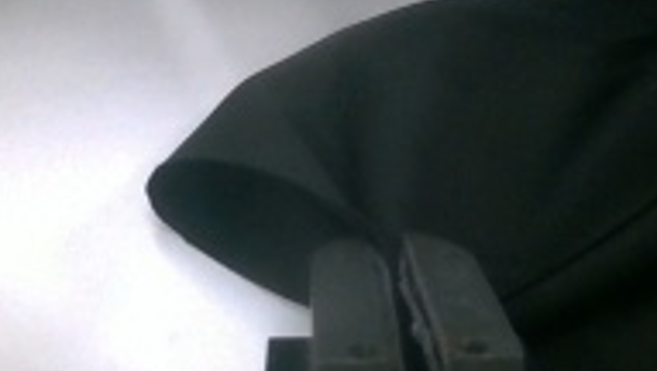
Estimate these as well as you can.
<question>camera to the point at x=318, y=194 distance pls
Give it in cm.</question>
<answer>I'd say 11.6 centimetres.</answer>
<question>Please tell me whether the point at x=252, y=279 or the point at x=325, y=18 is farther from the camera.</question>
<answer>Probably the point at x=325, y=18.</answer>
<question>Tell me how far into the scene the point at x=455, y=290 sits, measured from the camera. Give it in cm.</question>
<answer>Depth: 8.7 centimetres.</answer>
<question>What is the depth value of the point at x=12, y=207 (cm)?</question>
<answer>The point at x=12, y=207 sits about 14.8 centimetres away.</answer>
